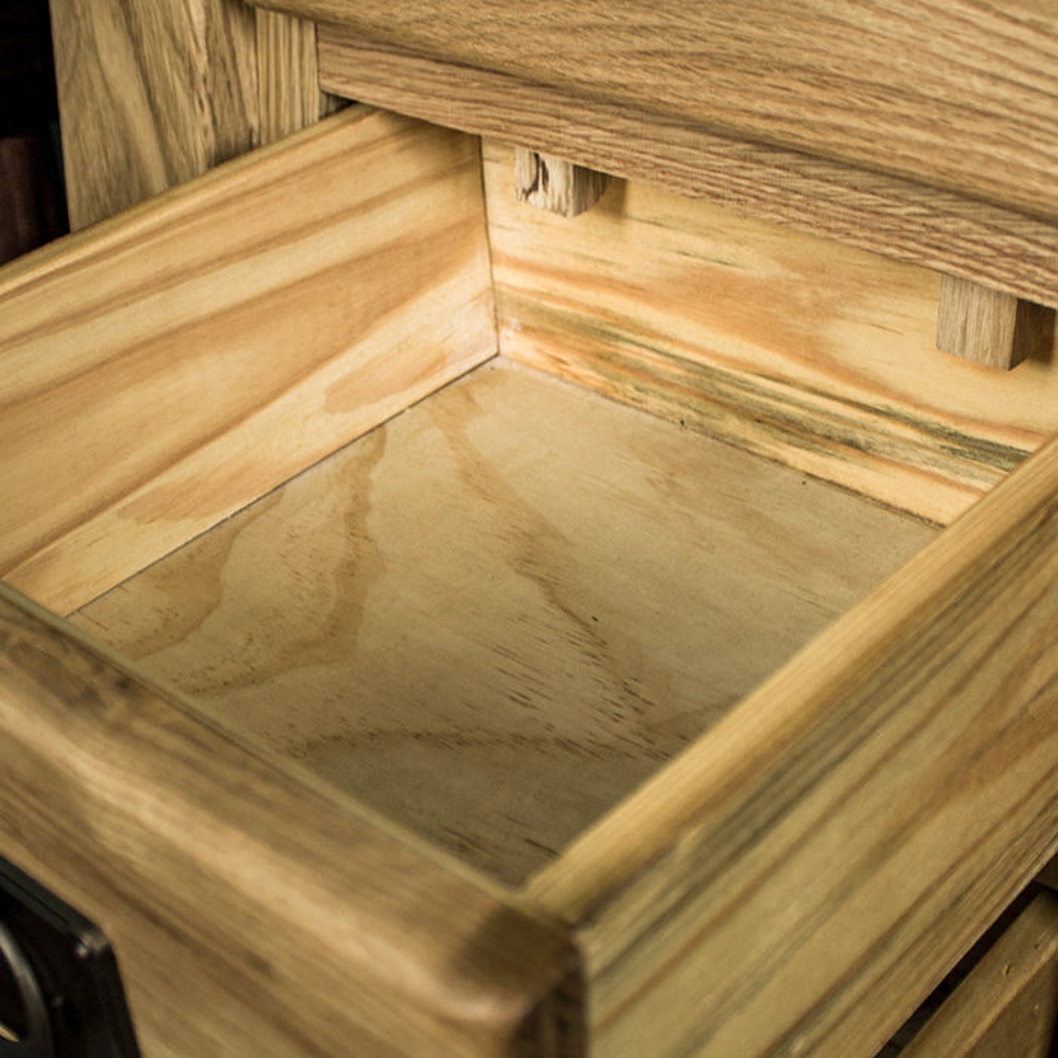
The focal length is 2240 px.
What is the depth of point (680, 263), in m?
0.966
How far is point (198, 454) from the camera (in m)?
0.945
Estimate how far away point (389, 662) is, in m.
0.885
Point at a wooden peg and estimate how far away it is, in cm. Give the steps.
Pixel: (989, 324)
Edge pixels: (939, 309), (1042, 339)
Apparent span = sqrt((1042 - 939)^2 + (339 - 309)^2) = 107 px
Physical span ≈ 4.0 cm
Distance = focal length * physical span / apparent span = 2240 * 4.0 / 107 = 83.7 cm
